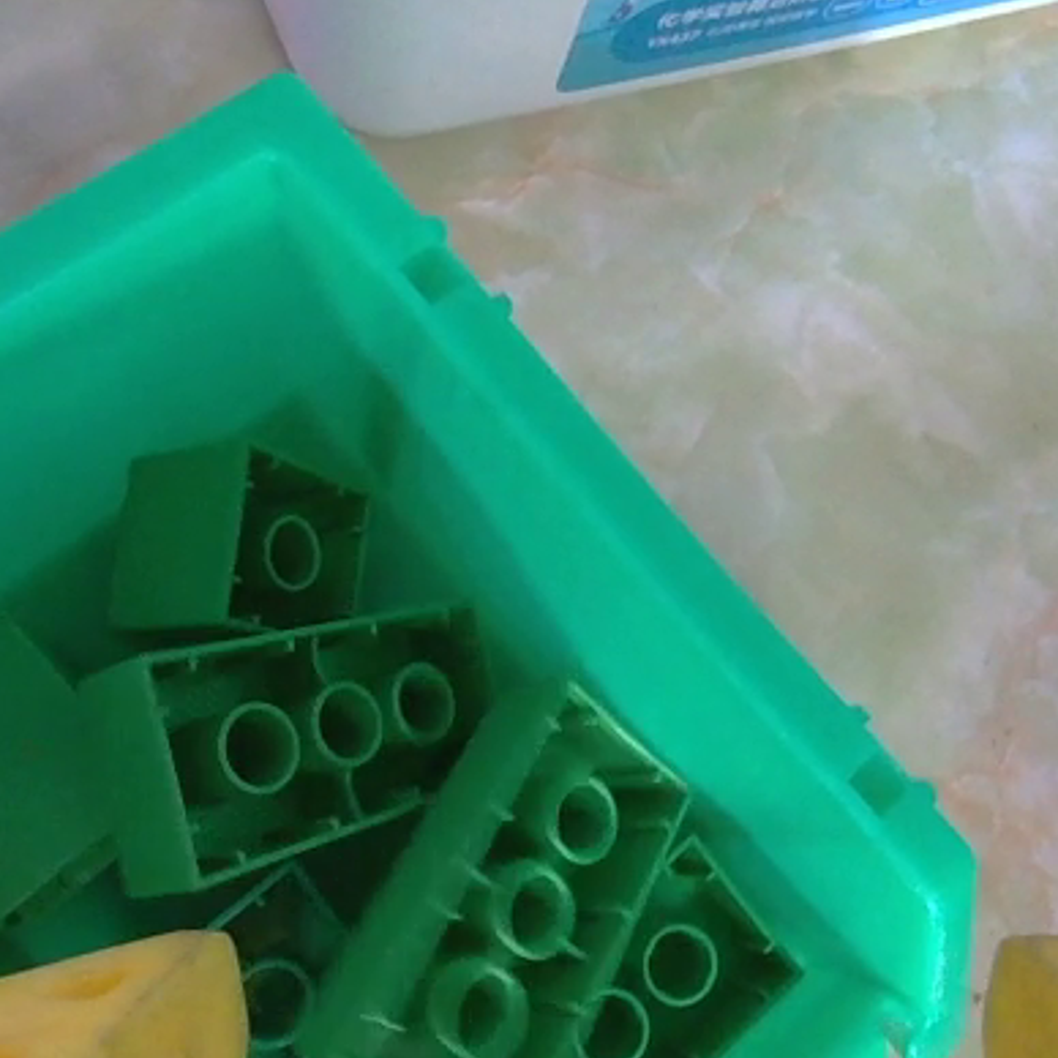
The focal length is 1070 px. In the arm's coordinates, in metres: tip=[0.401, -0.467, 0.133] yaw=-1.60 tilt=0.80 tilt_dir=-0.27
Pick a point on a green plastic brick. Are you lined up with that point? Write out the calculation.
Green plastic brick: at (464, 983)
Spot straight below the gripper: (503, 899)
Offset right in the image ≈ -0.005 m
Offset up in the image ≈ -0.012 m
Image right, in the arm's axes = (cos(yaw), sin(yaw)) = (cos(-1.60), sin(-1.60)) = (-0.029, -1.000)
Image up, in the arm's axes = (-sin(yaw), cos(yaw)) = (1.000, -0.029)
Move = offset right × image right + offset up × image up = -0.005 × (-0.029, -1.000) + (-0.012) × (1.000, -0.029) = (-0.012, 0.005) m
New position = tip + move = (0.401, -0.467) + (-0.012, 0.005) = (0.389, -0.462) m
Length of the move = √((-0.012)² + 0.005²) = 0.013 m
Lined up (within 0.02 m)? 0.013 < 0.02, so yes
